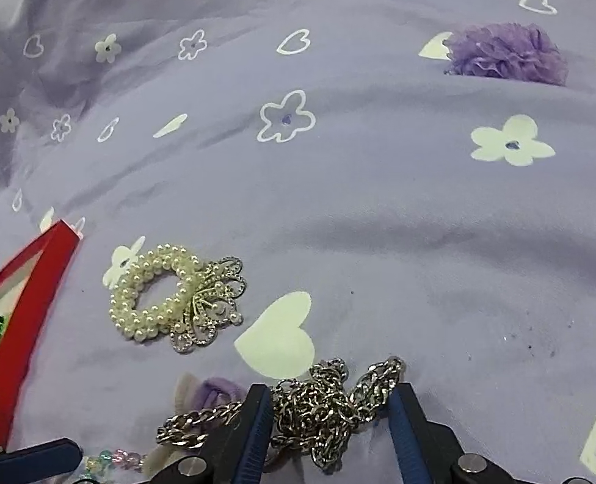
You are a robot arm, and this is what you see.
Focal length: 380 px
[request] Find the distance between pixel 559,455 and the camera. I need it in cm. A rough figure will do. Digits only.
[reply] 8
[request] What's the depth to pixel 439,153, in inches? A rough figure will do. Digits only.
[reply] 7
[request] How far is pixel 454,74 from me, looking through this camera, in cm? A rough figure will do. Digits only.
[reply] 21
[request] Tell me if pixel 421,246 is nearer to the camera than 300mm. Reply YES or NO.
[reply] YES
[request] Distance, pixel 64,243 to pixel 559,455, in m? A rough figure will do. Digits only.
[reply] 0.38
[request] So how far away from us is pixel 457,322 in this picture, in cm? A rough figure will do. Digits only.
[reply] 12
